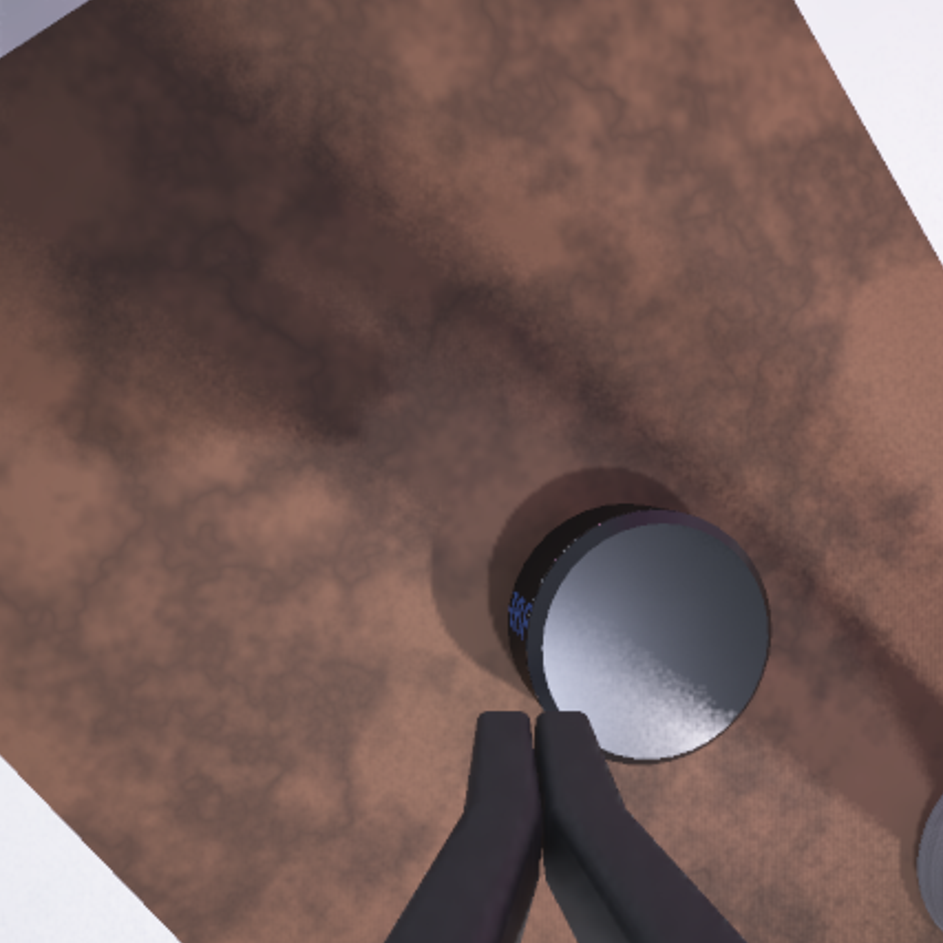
How do I reposition the tool tip sideways and up or down so it's aimed at the point at <749, 312>? Right: 9.4 centimeters / up: 5.6 centimeters.
Between the can and the point at <873, 283>, which lies closer to the gripper fingers? The can.
Depth estimate for the point at <749, 312>, please. 24.9 centimeters.
